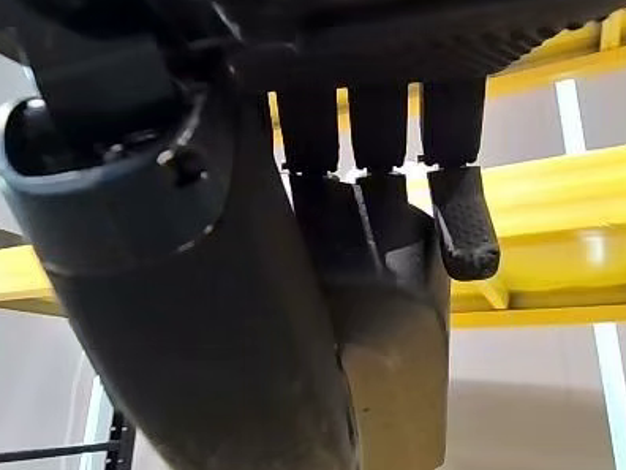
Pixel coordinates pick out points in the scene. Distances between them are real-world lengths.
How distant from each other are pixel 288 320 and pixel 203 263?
0.053ft

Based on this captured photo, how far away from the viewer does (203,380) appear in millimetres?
72

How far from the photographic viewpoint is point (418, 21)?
0.055 meters

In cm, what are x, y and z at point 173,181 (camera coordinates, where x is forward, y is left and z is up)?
(5.9, 1.7, 0.7)

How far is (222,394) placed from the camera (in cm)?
7.4

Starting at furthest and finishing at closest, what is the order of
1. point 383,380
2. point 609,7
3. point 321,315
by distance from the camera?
point 383,380
point 321,315
point 609,7

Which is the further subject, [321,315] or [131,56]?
[321,315]

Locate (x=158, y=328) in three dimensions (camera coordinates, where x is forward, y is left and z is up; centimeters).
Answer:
(6.7, 2.1, -1.3)

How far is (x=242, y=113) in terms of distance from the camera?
0.065 metres

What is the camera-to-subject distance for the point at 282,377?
0.245 ft

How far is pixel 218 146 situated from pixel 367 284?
0.054 m

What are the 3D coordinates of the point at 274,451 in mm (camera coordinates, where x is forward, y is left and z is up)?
(81, 6, -36)

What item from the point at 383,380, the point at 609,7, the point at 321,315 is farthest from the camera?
the point at 383,380

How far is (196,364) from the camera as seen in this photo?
0.071 metres

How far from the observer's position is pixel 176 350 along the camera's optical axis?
69 millimetres

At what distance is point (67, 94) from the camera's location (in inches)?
2.36

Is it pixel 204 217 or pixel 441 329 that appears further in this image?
pixel 441 329

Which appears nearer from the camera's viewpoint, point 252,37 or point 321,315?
point 252,37

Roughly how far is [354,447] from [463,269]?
0.047 m

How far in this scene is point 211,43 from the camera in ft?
0.194

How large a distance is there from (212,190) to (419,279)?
0.212 ft

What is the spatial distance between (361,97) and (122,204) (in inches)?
2.90

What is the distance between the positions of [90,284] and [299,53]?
0.040m
